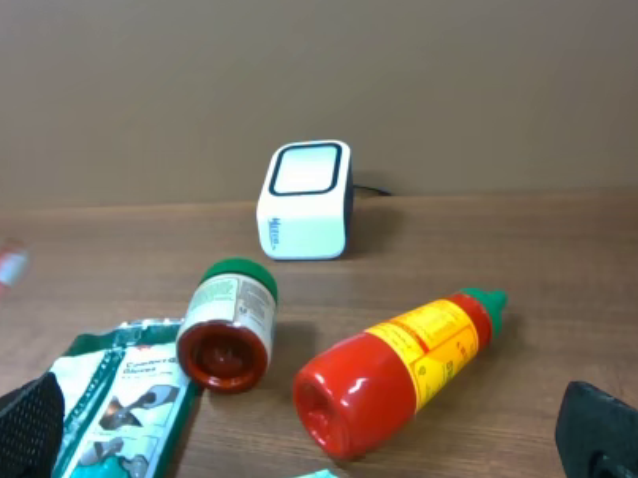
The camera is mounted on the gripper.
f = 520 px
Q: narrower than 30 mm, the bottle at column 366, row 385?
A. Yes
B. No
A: B
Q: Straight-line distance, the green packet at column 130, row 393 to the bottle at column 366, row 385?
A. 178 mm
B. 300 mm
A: A
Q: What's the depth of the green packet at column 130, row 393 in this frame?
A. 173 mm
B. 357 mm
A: B
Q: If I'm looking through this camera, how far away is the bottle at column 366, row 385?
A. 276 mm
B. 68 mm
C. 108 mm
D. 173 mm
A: A
